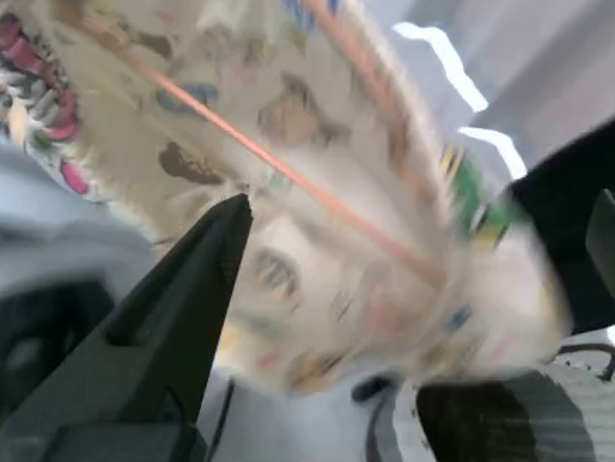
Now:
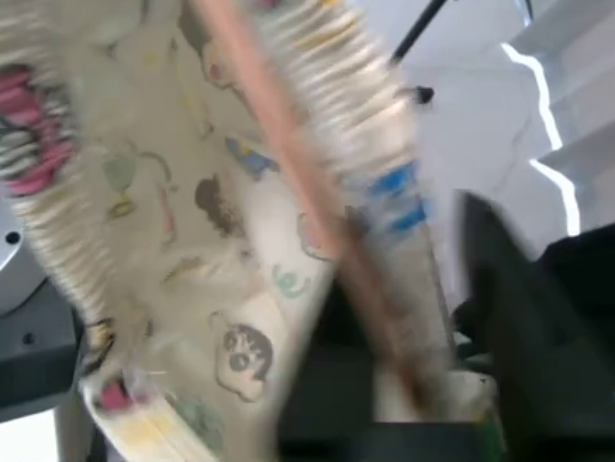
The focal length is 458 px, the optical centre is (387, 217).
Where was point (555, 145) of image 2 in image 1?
[477, 107]
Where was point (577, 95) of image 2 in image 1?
[482, 53]
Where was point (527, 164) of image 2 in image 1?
[457, 132]
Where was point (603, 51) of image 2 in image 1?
[491, 4]
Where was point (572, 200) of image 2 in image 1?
[511, 151]
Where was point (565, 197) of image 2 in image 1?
[501, 151]
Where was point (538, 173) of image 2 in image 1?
[470, 138]
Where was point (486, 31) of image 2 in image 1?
[377, 19]
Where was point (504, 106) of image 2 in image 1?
[418, 84]
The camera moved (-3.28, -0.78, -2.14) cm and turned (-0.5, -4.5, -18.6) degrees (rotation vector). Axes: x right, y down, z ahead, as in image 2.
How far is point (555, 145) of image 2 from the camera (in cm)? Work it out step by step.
Same point in image 1: (477, 107)
Lens distortion: small
Corrected for the turn = (477, 107) rotated by (0.5, 4.5, 18.6) degrees = (547, 142)
Parallax in x = 547 - 555 = -8 px, too small to triangulate
Estimated depth: about 148.6 cm
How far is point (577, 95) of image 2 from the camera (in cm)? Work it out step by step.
Same point in image 1: (482, 53)
Lens distortion: small
Corrected for the turn = (482, 53) rotated by (0.5, 4.5, 18.6) degrees = (570, 90)
Parallax in x = 570 - 577 = -7 px, too small to triangulate
Estimated depth: about 142.4 cm
